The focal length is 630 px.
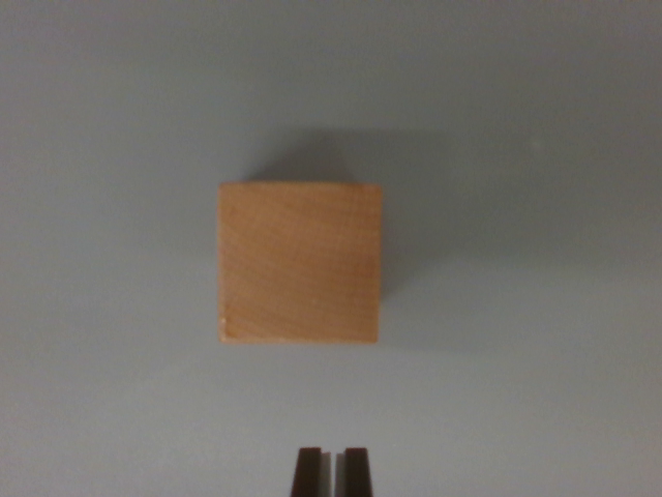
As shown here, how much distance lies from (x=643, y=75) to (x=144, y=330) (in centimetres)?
18.7

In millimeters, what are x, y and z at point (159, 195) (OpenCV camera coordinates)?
(-57, -20, 207)

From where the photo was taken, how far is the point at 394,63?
8.19 inches

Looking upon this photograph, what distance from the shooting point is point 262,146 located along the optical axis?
0.681ft

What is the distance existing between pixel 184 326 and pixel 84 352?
1.31 inches

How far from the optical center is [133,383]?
21.1cm

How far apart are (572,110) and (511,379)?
0.093 metres

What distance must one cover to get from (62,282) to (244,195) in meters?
0.080

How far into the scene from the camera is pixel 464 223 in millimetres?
213

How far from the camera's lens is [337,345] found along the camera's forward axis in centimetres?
21.4

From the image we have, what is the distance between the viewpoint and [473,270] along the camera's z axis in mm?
215

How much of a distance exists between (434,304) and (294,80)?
88mm

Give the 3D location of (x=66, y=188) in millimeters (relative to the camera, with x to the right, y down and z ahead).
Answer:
(-86, -21, 205)

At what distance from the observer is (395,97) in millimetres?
209

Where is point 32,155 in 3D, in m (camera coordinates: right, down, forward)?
(-0.097, -0.032, 0.203)

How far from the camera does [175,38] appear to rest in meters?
0.203

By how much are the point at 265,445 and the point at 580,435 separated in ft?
0.357

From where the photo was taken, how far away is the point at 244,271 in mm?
167
